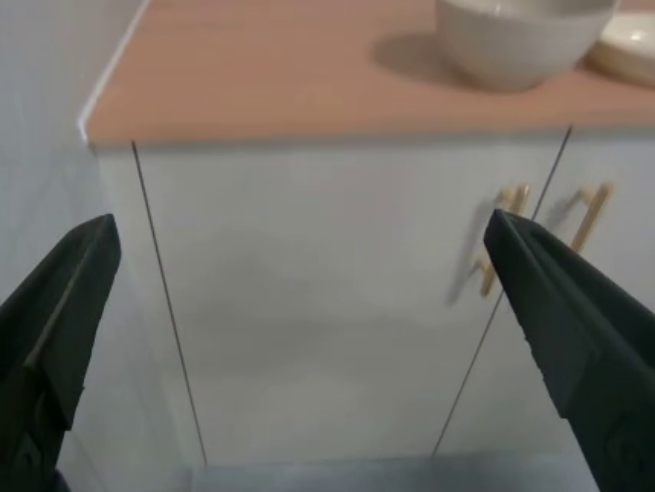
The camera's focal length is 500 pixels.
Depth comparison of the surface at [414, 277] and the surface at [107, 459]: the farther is the surface at [414, 277].
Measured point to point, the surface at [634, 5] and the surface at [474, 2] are 15.7 inches apart.
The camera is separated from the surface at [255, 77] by 17.8 inches.
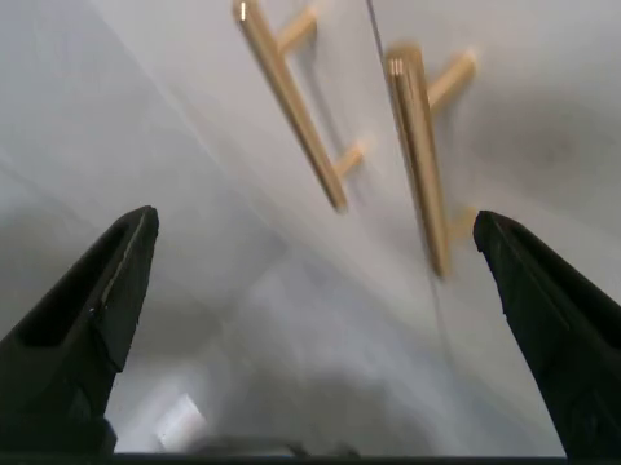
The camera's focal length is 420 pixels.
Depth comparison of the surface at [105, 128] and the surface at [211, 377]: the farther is the surface at [211, 377].
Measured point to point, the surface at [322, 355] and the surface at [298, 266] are 7.9 inches apart.
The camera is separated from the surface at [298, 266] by 35.9 inches.
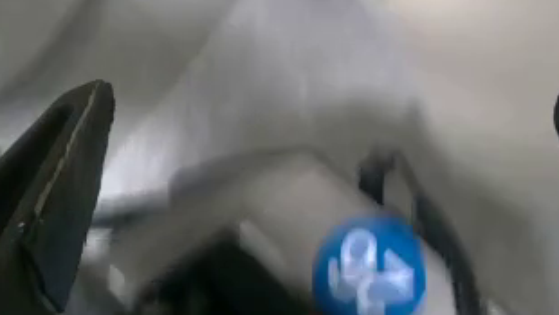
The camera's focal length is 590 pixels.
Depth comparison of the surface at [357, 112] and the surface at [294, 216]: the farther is the surface at [357, 112].
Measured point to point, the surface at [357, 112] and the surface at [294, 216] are 12.1 inches apart.
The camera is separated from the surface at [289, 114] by 32.9 inches.
